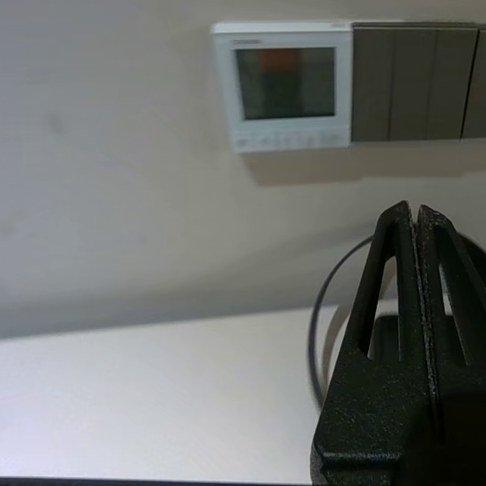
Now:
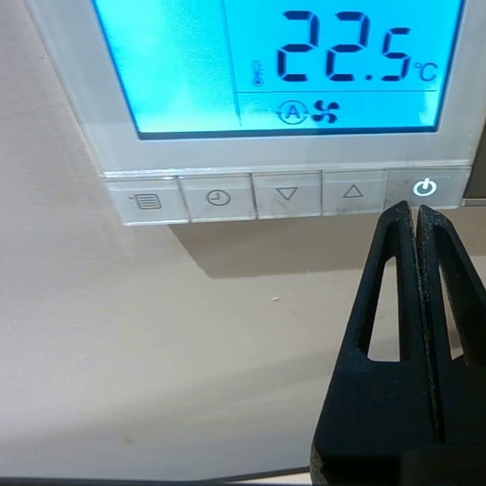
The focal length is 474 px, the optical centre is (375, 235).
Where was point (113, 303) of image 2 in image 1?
[217, 198]
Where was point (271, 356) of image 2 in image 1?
[283, 234]
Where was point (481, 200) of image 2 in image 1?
[357, 142]
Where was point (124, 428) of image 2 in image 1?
[208, 285]
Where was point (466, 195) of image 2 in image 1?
[351, 140]
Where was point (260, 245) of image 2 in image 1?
[278, 169]
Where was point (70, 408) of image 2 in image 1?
[186, 267]
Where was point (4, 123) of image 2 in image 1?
[196, 119]
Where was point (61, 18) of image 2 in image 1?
[228, 86]
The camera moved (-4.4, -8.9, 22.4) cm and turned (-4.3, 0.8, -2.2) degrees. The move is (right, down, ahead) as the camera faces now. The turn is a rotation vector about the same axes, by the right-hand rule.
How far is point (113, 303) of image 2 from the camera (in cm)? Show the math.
In image 1: (217, 198)
Lens distortion: small
Without the rotation = (217, 198) rotated by (4.3, -0.8, 2.2) degrees = (210, 155)
Disparity in y = 155 - 303 = -148 px
Pixels from centre = 155 - 235 = -80 px
Depth = (focal length * move down - pixels from centre * move ahead) / disparity = (474 * (-8.9) - (-80) * 22.4) / (-148) = (-4218.6 - (-1792)) / (-148) = -2426.6 / (-148) = 16.4 cm
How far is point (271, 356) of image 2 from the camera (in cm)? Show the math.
In image 1: (283, 234)
Lens distortion: small
Without the rotation = (283, 234) rotated by (4.3, -0.8, 2.2) degrees = (277, 195)
Disparity in y = 195 - 356 = -161 px
Pixels from centre = 195 - 235 = -40 px
Depth = (focal length * move down - pixels from centre * move ahead) / disparity = (474 * (-8.9) - (-40) * 22.4) / (-161) = (-4218.6 - (-896)) / (-161) = -3322.6 / (-161) = 20.6 cm
